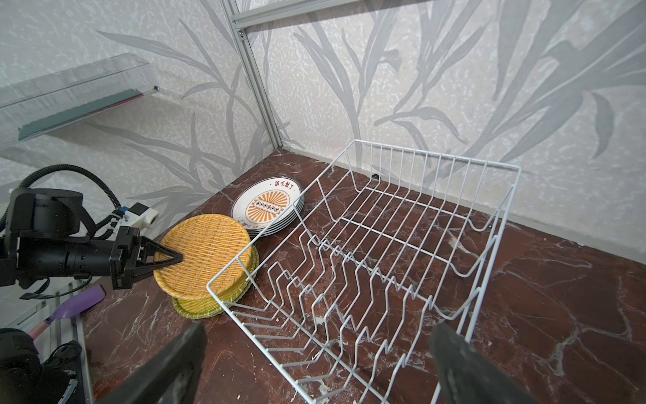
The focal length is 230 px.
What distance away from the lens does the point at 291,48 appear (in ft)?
2.07

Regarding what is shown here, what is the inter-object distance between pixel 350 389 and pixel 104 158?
754mm

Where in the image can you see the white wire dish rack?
(384,245)

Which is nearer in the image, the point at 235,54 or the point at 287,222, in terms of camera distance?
the point at 287,222

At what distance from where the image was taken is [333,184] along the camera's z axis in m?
0.66

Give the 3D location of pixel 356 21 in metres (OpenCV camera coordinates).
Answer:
(0.086, -0.356, 0.475)

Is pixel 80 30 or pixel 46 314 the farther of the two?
pixel 46 314

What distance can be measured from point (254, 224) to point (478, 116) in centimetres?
52.6

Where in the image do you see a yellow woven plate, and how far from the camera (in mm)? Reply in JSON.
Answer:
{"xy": [206, 253], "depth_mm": 487}

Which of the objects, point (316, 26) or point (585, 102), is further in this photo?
point (316, 26)

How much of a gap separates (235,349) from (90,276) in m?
0.26

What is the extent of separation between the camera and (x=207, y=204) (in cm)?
73.3

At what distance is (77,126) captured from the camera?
0.54 m

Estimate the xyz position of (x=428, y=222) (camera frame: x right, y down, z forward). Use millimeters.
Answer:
(243, 38, 489)

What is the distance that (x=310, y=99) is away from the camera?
69.2cm

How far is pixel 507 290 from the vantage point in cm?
36.6

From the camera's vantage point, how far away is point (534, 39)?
1.078ft

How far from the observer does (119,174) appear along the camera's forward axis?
62.7 centimetres

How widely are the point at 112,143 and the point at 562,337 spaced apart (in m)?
0.97
